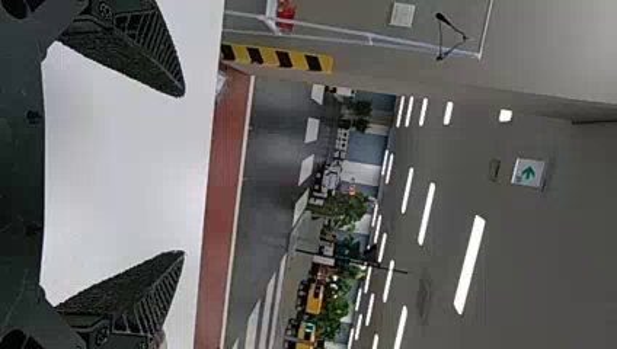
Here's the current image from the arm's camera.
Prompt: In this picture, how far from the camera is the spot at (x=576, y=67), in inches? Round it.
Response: ~67 in

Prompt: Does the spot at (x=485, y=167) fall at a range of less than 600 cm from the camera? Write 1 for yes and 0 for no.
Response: 1

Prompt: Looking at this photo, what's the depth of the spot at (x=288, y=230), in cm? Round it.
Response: ~640 cm

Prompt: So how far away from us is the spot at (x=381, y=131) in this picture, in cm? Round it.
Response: ~1292 cm

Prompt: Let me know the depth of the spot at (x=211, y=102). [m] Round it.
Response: ~0.45 m

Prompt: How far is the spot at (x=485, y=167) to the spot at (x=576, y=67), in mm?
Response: ~2385 mm

